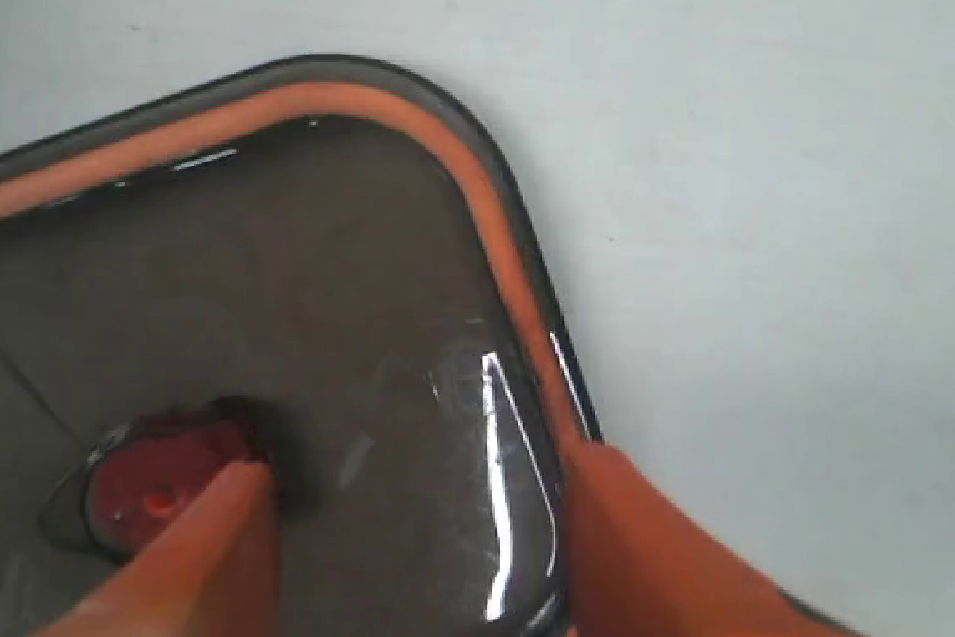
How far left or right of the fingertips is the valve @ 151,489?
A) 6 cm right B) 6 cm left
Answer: B
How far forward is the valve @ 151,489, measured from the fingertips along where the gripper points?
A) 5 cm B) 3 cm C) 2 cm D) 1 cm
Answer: A
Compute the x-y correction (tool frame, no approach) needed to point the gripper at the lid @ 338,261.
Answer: 2 cm left / 2 cm up
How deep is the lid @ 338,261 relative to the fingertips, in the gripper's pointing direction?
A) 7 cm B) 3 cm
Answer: A
